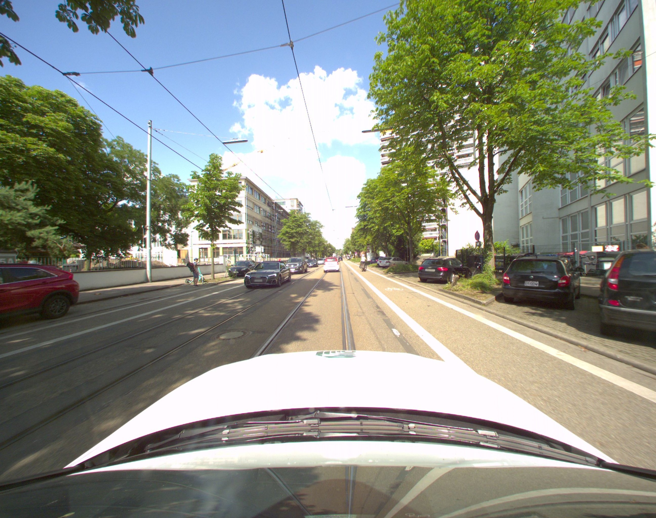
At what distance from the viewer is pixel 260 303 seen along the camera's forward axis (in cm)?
847

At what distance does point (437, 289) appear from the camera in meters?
10.8

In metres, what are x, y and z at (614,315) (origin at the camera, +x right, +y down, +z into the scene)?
(4.67, 0.95, 4.06)

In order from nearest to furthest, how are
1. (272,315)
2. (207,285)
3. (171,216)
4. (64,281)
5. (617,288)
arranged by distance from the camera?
1. (617,288)
2. (272,315)
3. (64,281)
4. (207,285)
5. (171,216)

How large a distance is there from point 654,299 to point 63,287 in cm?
1357

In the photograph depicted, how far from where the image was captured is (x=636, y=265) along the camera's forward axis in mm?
4385

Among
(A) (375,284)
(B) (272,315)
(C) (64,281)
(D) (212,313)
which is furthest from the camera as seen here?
(A) (375,284)

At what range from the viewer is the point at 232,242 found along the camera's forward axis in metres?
59.0

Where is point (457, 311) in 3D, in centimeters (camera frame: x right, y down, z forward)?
(345, 147, 676)

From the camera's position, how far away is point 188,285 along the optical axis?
15419 mm

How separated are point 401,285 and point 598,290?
27.8 feet

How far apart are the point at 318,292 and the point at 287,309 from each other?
3.47m

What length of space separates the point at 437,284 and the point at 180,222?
27.6m

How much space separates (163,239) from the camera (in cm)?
3033

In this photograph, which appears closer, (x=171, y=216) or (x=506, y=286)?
(x=506, y=286)

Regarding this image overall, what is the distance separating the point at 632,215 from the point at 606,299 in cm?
1301

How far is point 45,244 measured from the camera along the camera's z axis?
13740 millimetres

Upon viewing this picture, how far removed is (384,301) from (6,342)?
911 centimetres

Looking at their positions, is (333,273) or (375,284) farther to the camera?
(333,273)

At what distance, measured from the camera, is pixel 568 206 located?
18665mm

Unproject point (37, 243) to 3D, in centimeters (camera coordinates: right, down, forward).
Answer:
(-1612, -76, 1342)

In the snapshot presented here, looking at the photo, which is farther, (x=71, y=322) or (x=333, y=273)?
(x=333, y=273)

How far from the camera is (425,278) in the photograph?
45.7 ft
